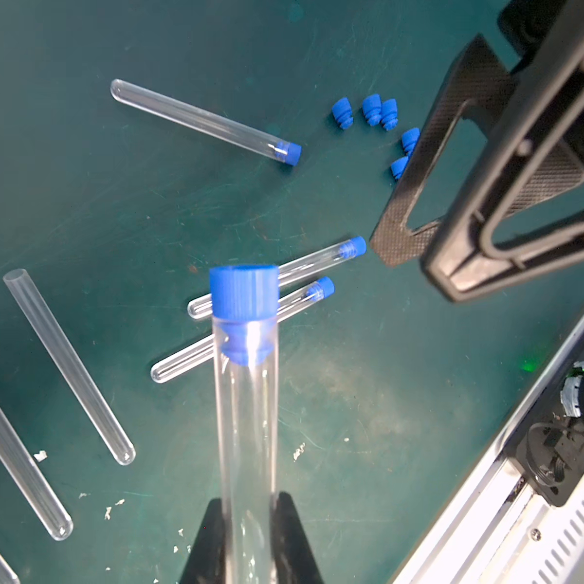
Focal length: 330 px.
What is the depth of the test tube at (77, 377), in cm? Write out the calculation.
Physical size: about 15.4 cm
Edges: (12, 271), (130, 463)
Size in pixels = sqrt((130 - 12)^2 + (463 - 271)^2) = 225 px
Depth = focal length * physical size / size in pixels = 330 * 15.4 / 225 = 22.6 cm
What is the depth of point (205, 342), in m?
0.255
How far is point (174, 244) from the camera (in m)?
0.258
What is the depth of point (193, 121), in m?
0.270
